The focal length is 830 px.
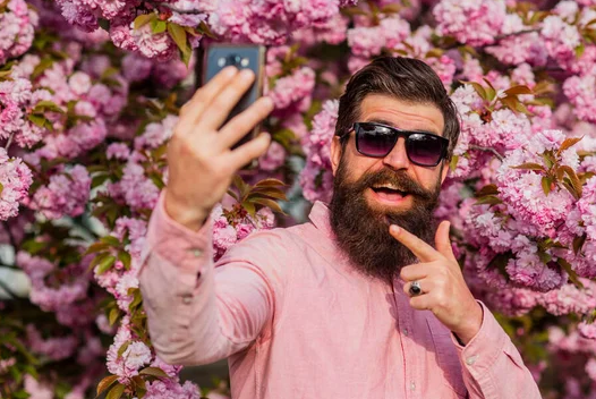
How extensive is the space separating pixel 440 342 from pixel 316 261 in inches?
17.4

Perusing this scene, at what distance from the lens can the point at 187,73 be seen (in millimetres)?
5034

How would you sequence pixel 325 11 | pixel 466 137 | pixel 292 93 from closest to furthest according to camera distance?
pixel 325 11
pixel 466 137
pixel 292 93

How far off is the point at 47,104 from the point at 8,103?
23 cm

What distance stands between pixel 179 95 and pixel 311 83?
937 millimetres

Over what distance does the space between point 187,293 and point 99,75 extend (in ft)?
11.1

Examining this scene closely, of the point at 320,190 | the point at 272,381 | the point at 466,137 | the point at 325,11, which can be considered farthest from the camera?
the point at 320,190

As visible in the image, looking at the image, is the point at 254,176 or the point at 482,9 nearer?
the point at 482,9

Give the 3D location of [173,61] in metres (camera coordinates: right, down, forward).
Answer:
(-0.73, -0.81, 4.90)

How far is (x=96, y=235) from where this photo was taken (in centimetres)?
469

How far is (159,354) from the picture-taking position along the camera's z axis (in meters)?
1.83

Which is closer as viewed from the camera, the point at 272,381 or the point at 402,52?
the point at 272,381

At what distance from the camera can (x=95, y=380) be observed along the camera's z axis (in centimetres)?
524

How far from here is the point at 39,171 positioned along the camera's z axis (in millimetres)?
3913

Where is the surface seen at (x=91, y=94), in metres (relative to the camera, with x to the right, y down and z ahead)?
(-1.07, -0.54, 4.33)

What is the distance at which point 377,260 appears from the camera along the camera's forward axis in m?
2.52

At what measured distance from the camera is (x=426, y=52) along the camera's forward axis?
4100 millimetres

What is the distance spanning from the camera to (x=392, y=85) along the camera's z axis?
2.69m

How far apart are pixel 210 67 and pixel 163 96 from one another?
188 cm

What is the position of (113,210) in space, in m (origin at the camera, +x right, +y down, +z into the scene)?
(-0.87, 0.05, 3.95)

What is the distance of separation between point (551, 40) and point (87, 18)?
238cm

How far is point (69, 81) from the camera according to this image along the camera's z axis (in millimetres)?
4245

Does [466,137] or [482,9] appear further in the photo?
[482,9]
